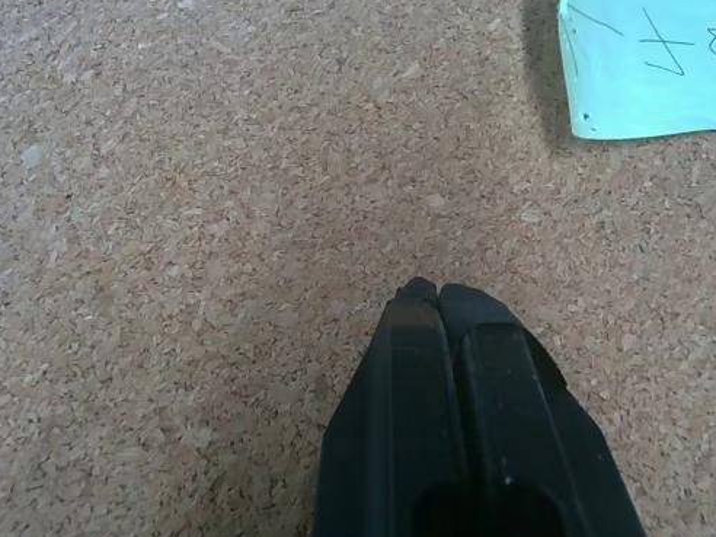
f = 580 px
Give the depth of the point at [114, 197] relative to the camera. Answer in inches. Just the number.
5

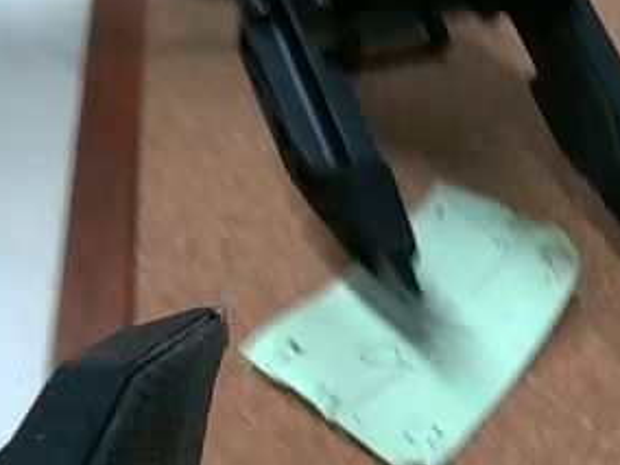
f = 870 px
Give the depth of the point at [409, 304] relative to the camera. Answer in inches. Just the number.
8

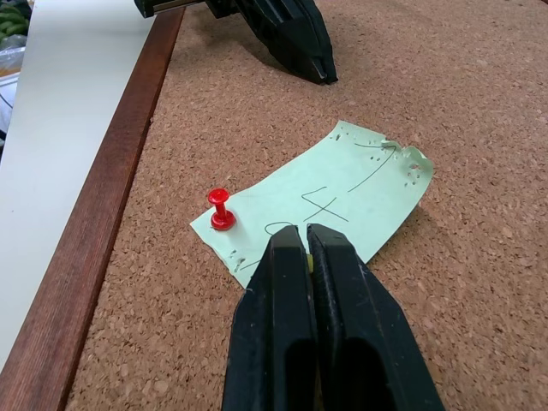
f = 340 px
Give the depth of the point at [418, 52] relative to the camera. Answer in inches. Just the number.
8

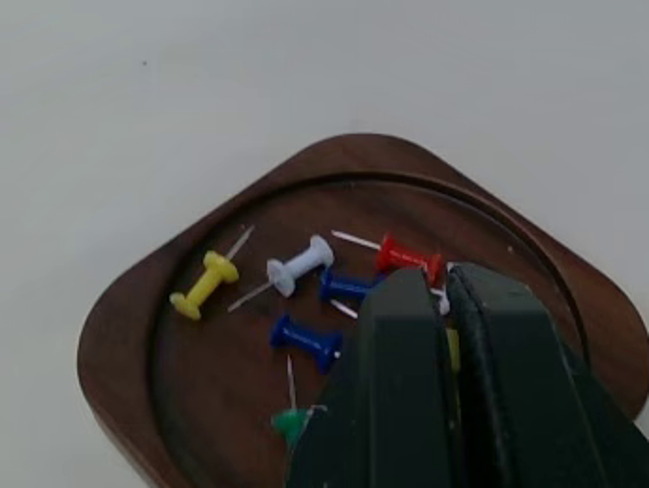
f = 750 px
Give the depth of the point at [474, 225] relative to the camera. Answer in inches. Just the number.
8

